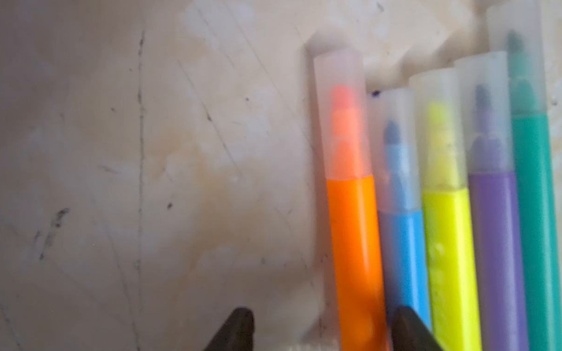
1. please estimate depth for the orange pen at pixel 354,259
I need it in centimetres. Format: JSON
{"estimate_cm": 9.4}
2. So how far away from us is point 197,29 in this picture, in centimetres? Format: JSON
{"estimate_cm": 9.7}
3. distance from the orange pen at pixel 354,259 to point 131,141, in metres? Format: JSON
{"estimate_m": 0.075}
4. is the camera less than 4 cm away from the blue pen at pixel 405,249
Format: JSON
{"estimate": false}
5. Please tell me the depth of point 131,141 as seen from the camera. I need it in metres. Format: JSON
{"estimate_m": 0.101}
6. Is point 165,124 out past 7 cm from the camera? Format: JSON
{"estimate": true}
